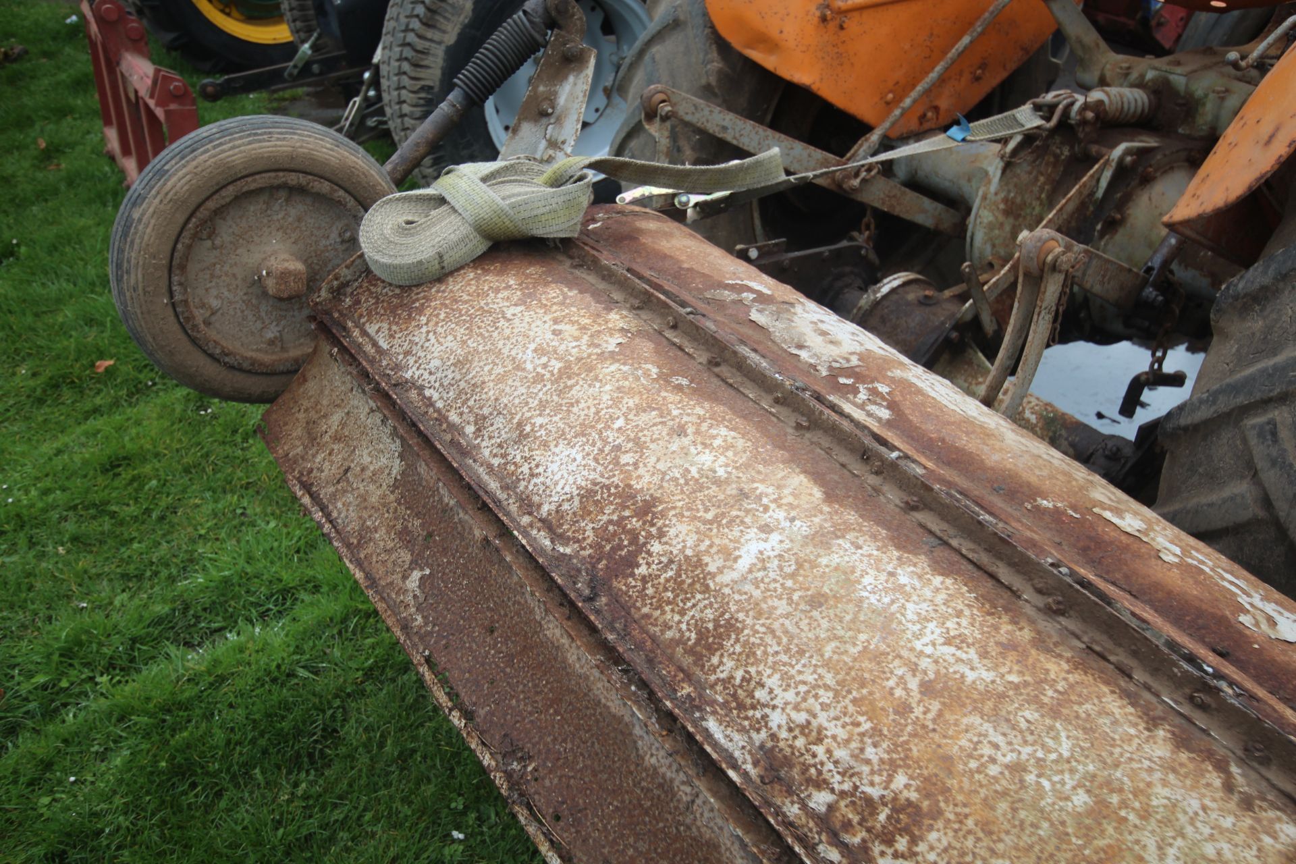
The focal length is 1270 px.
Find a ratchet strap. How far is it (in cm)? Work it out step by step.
Pixel: (563, 200)
Edge pixels: (360, 236), (1039, 117)
Apparent size = sqrt((1039 - 360)^2 + (236 - 117)^2) = 689 px
Real size: about 97.5 cm
Distance = focal length * real size / apparent size = 1270 * 97.5 / 689 = 179.7 cm
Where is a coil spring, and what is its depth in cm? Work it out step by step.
Pixel: (501, 56)
Edge pixels: (466, 92), (535, 22)
Apparent size = sqrt((535 - 466)^2 + (92 - 22)^2) = 98 px
Real size: about 18.7 cm
Distance = focal length * real size / apparent size = 1270 * 18.7 / 98 = 242.3 cm
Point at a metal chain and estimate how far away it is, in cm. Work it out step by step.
Pixel: (1166, 324)
Edge pixels: (1155, 372), (1177, 281)
Apparent size = sqrt((1177 - 1155)^2 + (372 - 281)^2) = 94 px
Real size: about 14.6 cm
Distance = focal length * real size / apparent size = 1270 * 14.6 / 94 = 197.3 cm
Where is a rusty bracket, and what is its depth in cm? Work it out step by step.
Pixel: (798, 157)
Edge pixels: (643, 92), (962, 227)
Apparent size = sqrt((962 - 643)^2 + (227 - 92)^2) = 346 px
Real size: about 58.7 cm
Distance = focal length * real size / apparent size = 1270 * 58.7 / 346 = 215.5 cm
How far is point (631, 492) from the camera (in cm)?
146.9
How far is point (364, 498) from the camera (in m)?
1.714
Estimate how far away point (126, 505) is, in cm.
249.0
